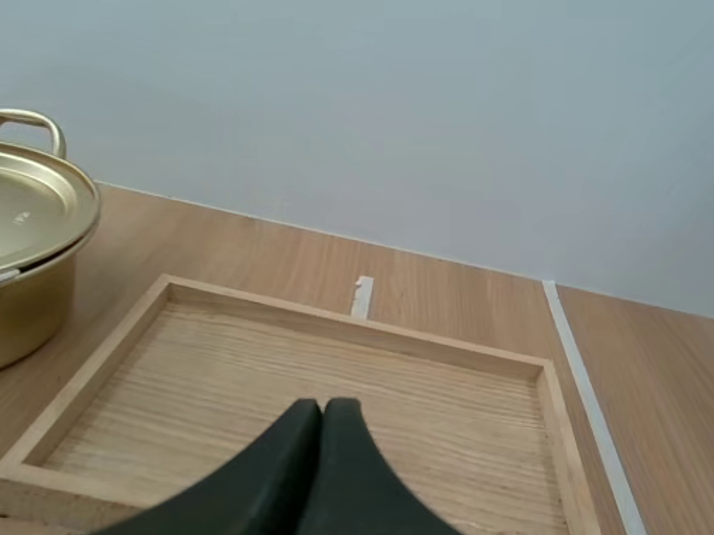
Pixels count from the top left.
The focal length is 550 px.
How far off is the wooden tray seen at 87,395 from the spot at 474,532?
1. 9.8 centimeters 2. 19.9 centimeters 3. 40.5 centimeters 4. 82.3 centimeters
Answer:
2.
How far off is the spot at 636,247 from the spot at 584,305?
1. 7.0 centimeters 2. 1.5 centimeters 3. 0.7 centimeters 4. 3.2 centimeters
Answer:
1.
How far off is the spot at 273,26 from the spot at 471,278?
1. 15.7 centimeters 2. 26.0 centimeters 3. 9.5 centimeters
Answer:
2.
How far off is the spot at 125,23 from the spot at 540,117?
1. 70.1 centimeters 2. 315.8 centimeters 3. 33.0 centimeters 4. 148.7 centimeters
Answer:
3.
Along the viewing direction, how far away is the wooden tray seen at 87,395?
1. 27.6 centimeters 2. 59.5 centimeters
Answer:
1.
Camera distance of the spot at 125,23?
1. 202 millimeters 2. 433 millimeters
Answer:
2.
